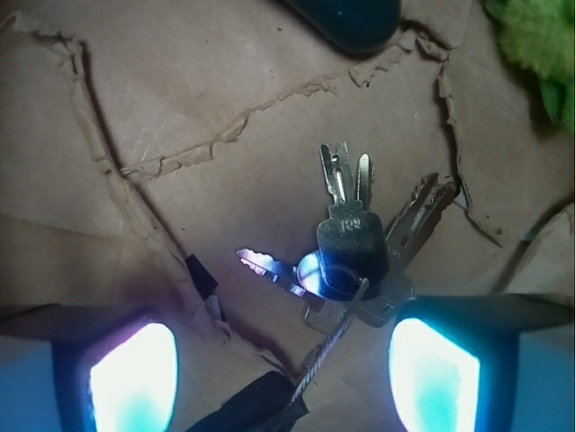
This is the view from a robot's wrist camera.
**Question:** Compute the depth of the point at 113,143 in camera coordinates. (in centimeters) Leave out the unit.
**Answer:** 8.7

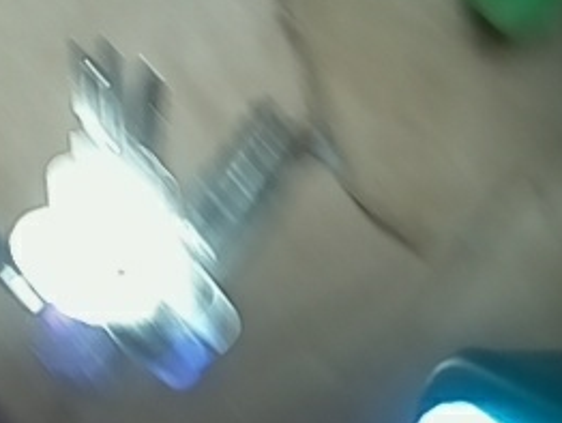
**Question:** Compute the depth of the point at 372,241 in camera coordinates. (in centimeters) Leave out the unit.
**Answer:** 16.0

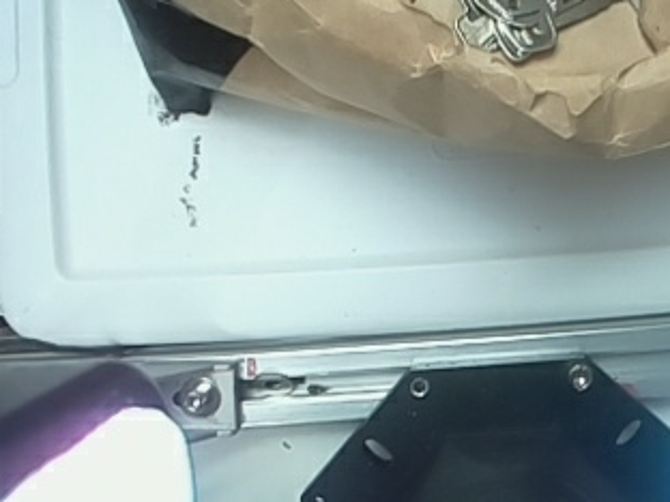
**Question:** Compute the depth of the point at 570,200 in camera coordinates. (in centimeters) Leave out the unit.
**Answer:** 27.2

